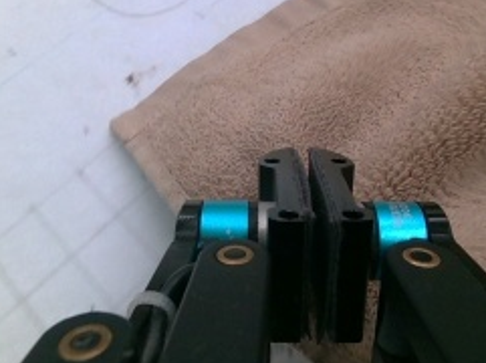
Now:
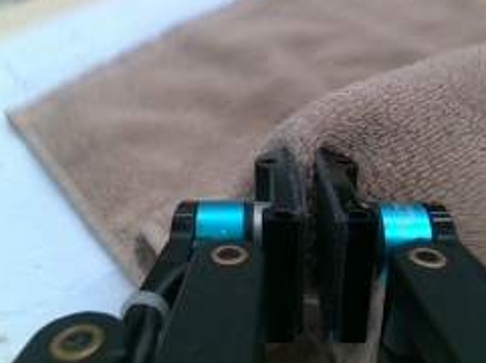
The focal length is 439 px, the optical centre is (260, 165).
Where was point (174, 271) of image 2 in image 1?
on the gripper
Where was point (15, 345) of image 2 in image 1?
out of view
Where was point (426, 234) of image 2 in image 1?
on the gripper
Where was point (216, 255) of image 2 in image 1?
on the gripper
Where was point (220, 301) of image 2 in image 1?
on the gripper
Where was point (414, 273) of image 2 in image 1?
on the gripper
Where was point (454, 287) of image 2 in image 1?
on the gripper
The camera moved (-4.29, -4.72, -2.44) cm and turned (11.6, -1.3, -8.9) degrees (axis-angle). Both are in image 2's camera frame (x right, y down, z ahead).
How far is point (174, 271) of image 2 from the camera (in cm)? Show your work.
Same point in image 1: it moves with the camera, so can't triangulate
Depth ≈ 7.6 cm
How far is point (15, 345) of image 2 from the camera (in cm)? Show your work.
Same point in image 1: out of view, so can't triangulate
Depth ≈ 17.8 cm
